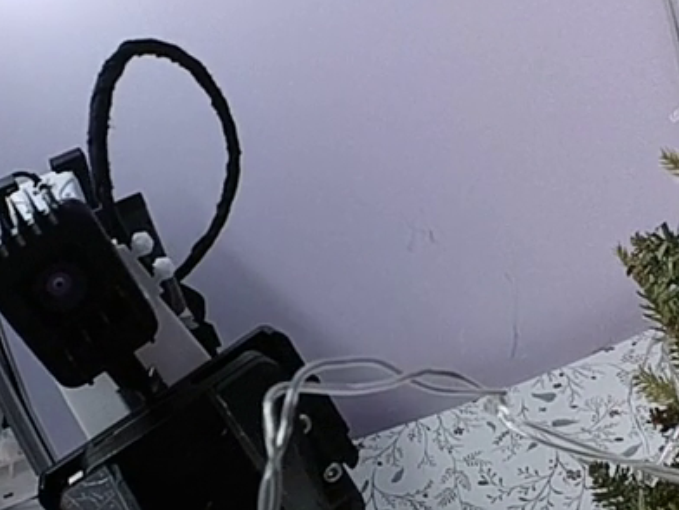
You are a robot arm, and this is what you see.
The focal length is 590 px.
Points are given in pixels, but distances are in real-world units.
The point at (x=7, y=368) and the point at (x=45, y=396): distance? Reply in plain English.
The real-world distance between the point at (x=7, y=368) and the point at (x=45, y=396) is approximately 6.4 cm.
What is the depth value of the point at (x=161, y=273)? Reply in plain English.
Relative to the camera, the point at (x=161, y=273) sits at a depth of 24.5 cm.
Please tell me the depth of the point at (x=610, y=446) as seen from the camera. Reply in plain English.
The point at (x=610, y=446) sits 55.2 cm from the camera.
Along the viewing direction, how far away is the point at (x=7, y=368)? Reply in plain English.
Measured from the camera, the point at (x=7, y=368) is 68.4 cm away.
